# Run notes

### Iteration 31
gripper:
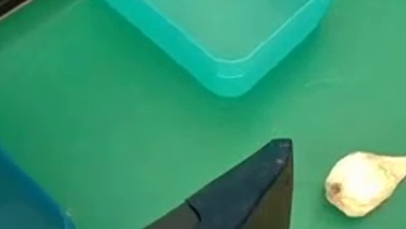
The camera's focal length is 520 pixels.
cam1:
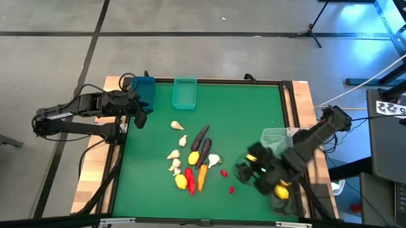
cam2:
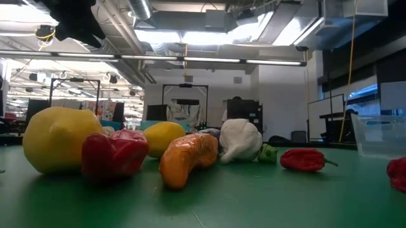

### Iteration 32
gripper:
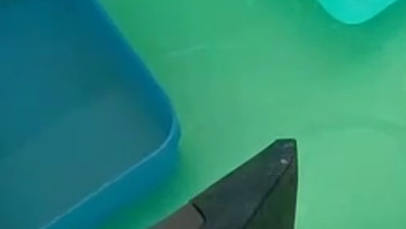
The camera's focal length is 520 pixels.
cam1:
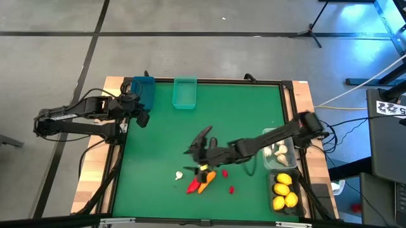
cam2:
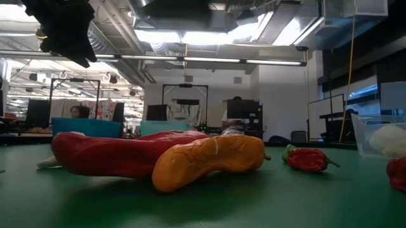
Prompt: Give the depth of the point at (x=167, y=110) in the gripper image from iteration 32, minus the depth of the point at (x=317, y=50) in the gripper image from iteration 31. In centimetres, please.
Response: -9.0 cm

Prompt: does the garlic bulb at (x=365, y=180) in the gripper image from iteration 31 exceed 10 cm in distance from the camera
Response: yep

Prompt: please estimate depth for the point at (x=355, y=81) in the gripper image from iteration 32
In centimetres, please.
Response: 30.5 cm

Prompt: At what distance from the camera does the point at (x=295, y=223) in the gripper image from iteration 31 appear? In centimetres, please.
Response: 32.7 cm

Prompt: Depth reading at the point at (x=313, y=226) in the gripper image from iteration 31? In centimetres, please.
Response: 32.6 cm

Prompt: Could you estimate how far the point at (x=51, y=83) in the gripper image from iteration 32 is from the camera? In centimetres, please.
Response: 31.9 cm

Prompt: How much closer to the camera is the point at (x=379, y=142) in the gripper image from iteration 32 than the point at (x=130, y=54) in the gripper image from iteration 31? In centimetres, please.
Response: 9.1 cm

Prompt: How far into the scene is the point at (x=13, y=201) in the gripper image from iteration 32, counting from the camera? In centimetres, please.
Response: 29.8 cm

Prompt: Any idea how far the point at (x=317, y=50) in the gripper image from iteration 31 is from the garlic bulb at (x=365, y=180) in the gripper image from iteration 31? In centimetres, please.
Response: 11.9 cm

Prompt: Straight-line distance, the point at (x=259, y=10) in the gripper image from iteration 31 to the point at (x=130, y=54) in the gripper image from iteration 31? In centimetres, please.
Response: 10.0 cm

